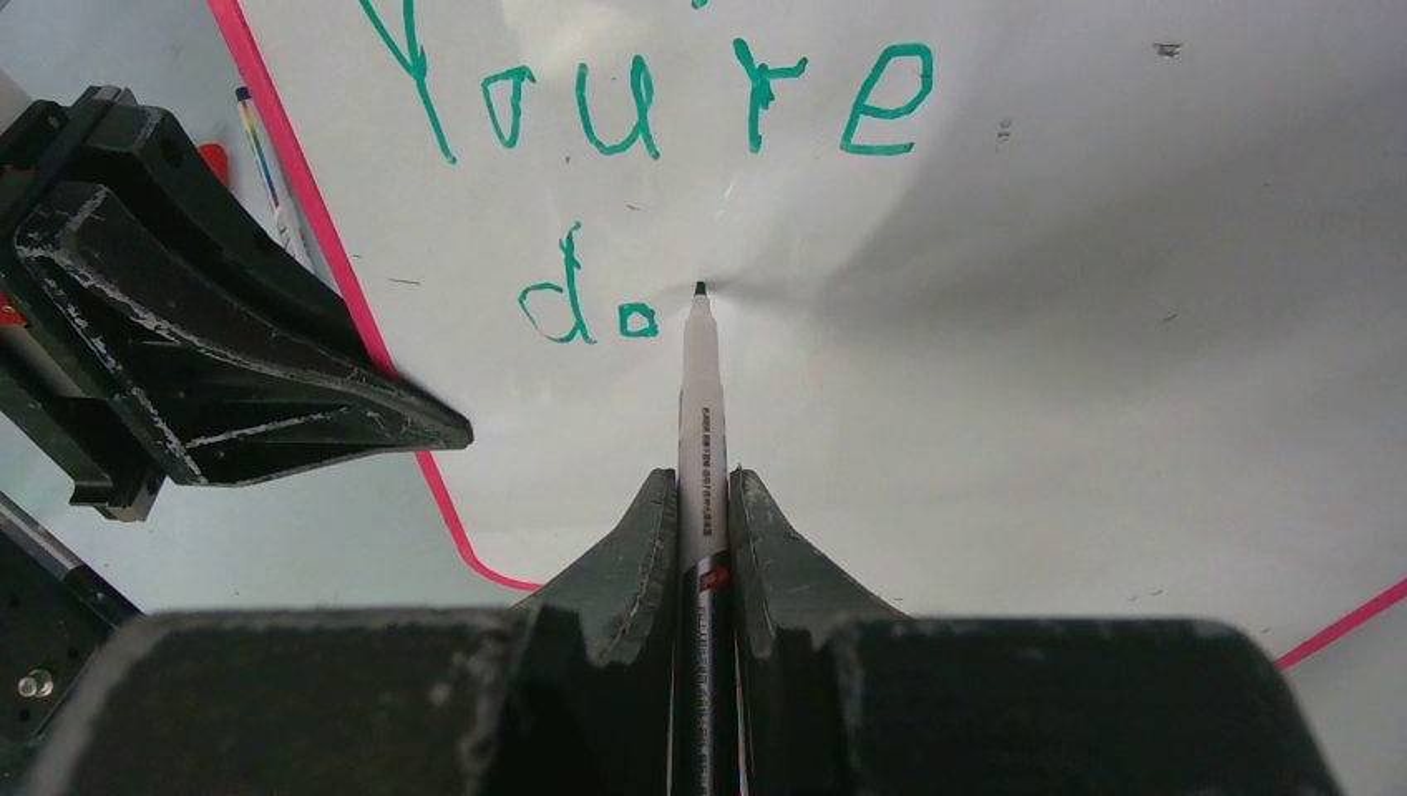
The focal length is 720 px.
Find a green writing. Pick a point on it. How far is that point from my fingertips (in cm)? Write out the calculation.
Where the fingertips would meet: at (706, 483), depth ≈ 14.9 cm
Green writing: at (901, 50), depth ≈ 13.6 cm
Ahead = object depth - fingertip depth = 13.6 - 14.9 = -1.3 cm
Right of the fingertips ≈ 3.8 cm
Down from the fingertips ≈ -8.5 cm
Distance = √(ahead² + right² + down²) = √((-1.3)² + 3.8² + (-8.5)²) = 9.4 cm
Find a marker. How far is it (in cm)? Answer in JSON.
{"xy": [705, 697], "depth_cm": 9.9}
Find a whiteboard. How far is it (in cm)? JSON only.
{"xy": [1032, 214], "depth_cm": 15.8}
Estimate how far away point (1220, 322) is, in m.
0.173
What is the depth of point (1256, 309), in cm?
16.9
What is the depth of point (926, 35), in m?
0.134
